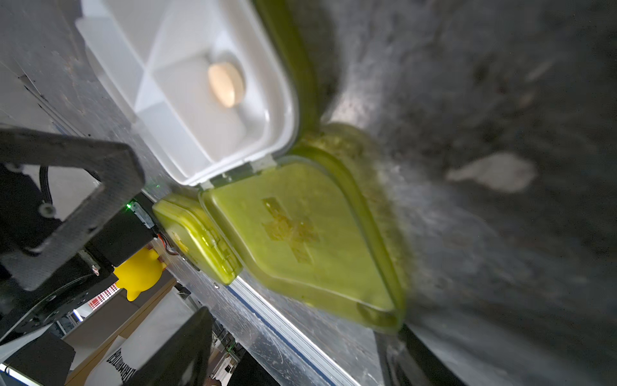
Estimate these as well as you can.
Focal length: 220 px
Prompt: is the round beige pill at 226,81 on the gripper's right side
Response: Nope.

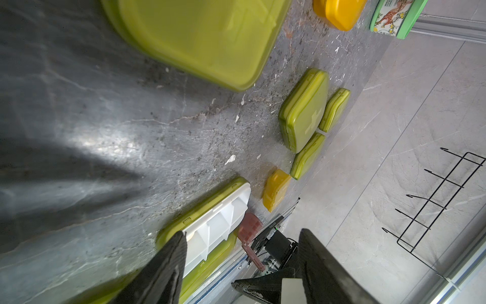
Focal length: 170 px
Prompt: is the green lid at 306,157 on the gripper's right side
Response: Yep.

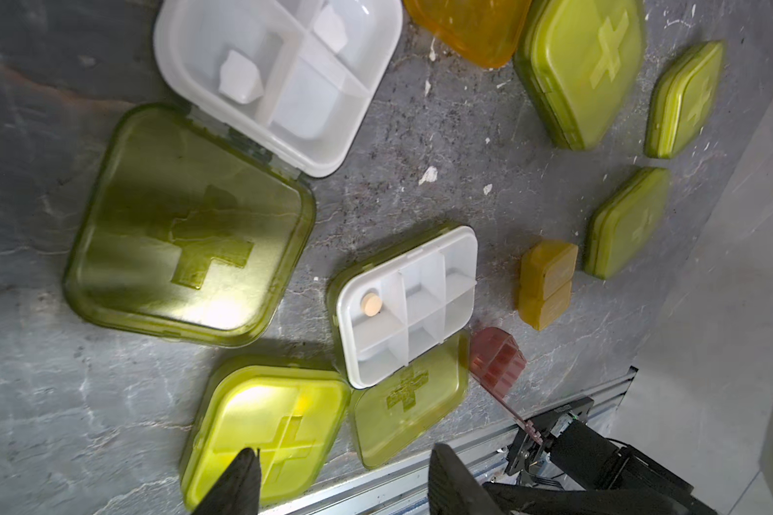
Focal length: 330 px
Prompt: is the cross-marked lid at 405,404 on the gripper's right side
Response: Yep.

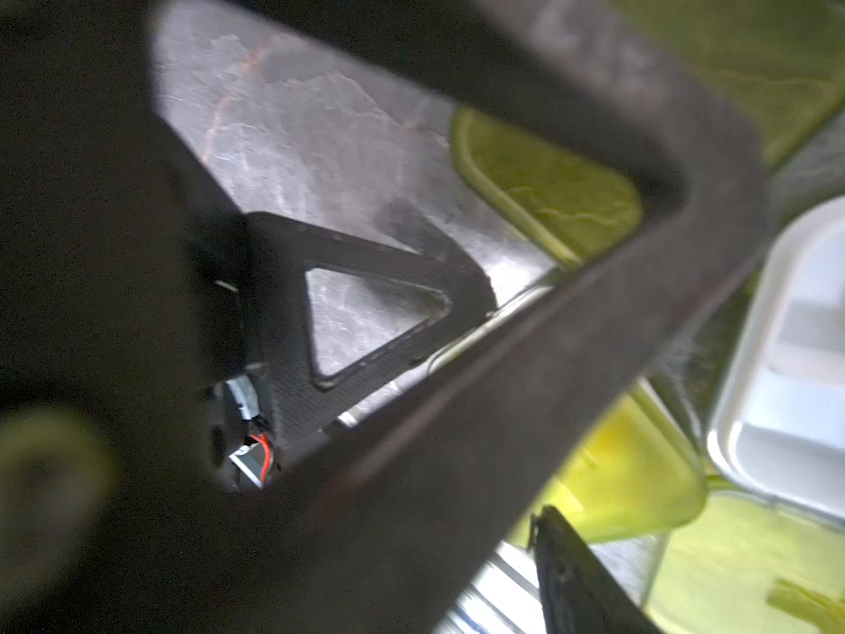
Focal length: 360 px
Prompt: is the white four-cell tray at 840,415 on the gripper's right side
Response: Yep.

